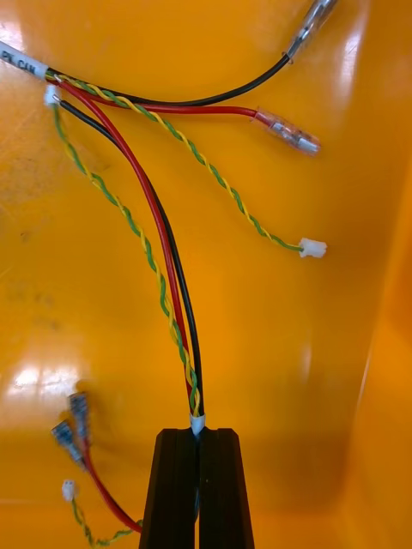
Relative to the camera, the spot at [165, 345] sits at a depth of 13.3 centimeters.
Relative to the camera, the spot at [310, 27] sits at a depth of 9.5 centimeters.
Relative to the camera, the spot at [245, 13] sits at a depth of 9.7 centimeters.
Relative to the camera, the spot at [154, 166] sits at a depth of 11.1 centimeters.
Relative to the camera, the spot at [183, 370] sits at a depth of 13.7 centimeters.
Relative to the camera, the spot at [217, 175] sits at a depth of 10.9 centimeters.
